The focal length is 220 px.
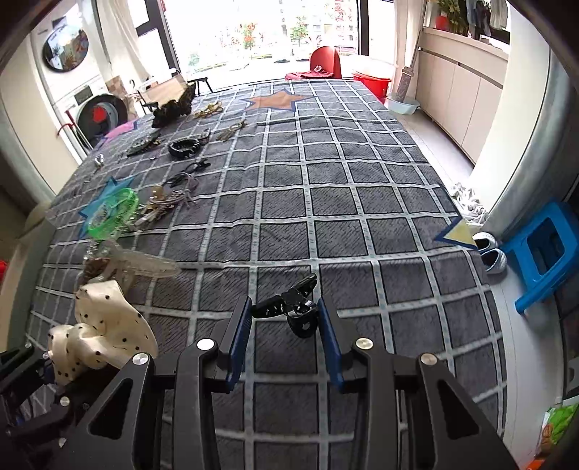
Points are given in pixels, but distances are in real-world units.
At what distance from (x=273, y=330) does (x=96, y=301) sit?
0.343ft

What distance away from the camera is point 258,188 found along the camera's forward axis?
20.4 cm

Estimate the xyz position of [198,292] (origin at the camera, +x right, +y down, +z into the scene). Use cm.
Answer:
(-6.2, 3.3, 15.1)

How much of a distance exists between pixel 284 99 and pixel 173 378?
426mm

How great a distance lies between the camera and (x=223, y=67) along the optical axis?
1.510 meters

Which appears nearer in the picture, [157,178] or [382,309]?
[382,309]

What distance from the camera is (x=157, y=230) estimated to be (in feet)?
0.627

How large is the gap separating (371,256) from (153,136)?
434mm

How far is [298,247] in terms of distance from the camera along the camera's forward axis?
163 millimetres

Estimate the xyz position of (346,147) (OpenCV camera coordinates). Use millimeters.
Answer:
(73, -115, 232)

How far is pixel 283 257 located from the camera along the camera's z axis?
160 millimetres

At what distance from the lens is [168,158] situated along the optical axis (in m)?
0.271

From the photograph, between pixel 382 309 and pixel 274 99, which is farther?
pixel 274 99

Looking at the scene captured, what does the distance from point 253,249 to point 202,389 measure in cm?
11.8

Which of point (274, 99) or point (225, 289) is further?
point (274, 99)

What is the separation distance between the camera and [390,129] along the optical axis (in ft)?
0.837

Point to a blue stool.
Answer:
(543, 249)

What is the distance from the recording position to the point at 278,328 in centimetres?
13.2
